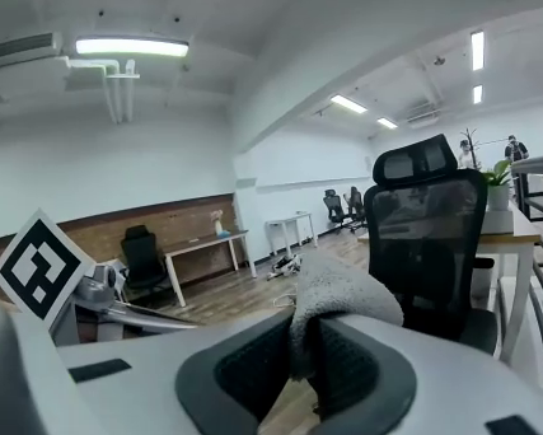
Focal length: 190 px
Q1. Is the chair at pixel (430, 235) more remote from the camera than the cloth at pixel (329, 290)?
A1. yes

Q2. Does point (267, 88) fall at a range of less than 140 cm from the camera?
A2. no

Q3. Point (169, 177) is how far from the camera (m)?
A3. Approximately 2.953 m.

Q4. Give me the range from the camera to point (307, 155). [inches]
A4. It's roughly 179.3 in from the lens.

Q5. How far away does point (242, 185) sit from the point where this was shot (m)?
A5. Somewhere near 3.562 m.

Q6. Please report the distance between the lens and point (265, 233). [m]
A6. About 3.778 m from the camera.

